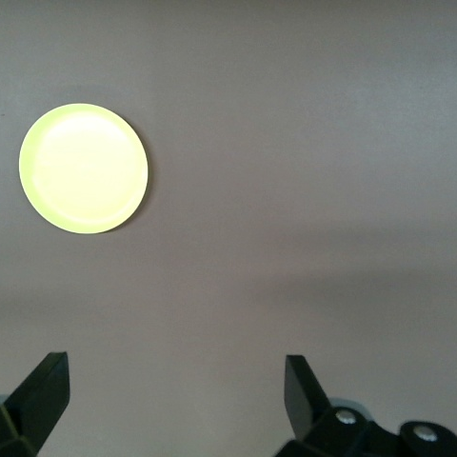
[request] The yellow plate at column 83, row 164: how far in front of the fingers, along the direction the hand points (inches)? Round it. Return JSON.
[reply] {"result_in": 15}
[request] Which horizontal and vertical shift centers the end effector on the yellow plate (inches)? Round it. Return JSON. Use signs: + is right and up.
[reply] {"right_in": -6, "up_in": 4}
